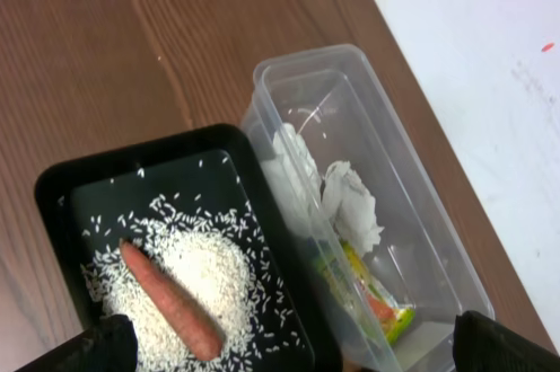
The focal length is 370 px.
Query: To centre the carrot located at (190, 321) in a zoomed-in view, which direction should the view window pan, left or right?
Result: Left.
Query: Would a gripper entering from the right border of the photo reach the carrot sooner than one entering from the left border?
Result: No.
